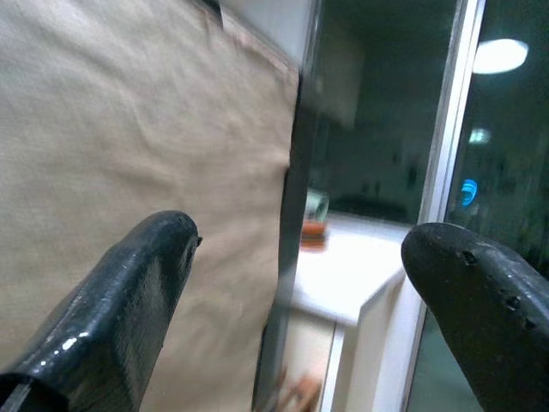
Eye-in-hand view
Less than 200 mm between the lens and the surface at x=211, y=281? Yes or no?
No
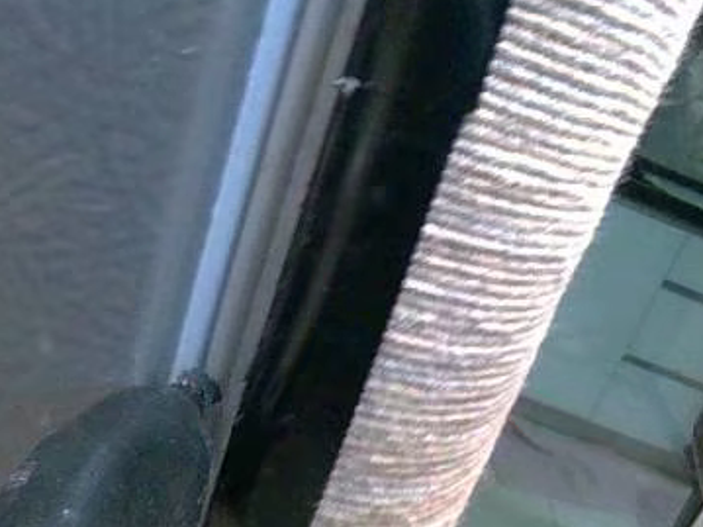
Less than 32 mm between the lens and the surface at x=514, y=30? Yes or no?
No
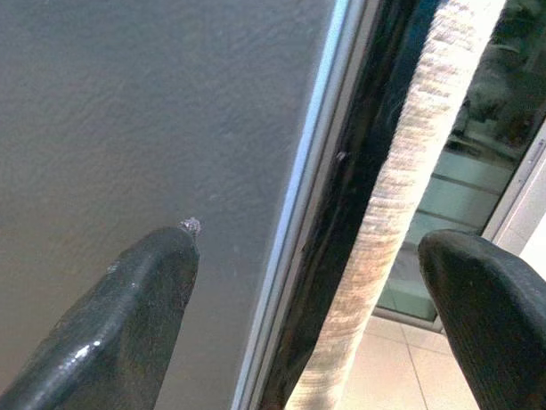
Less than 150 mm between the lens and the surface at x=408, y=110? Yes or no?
Yes
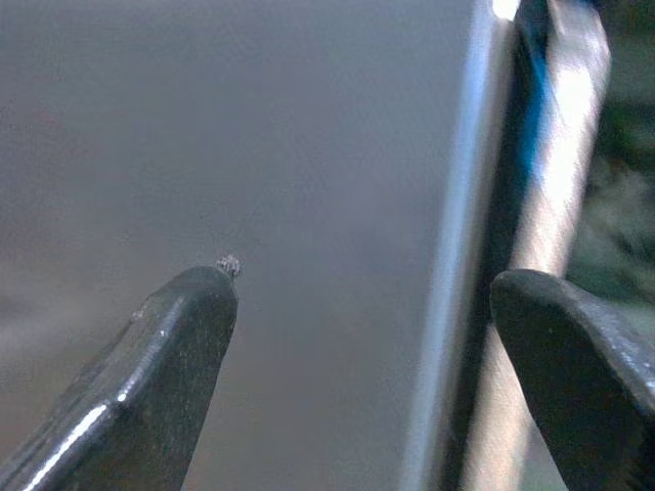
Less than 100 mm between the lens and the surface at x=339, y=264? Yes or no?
No
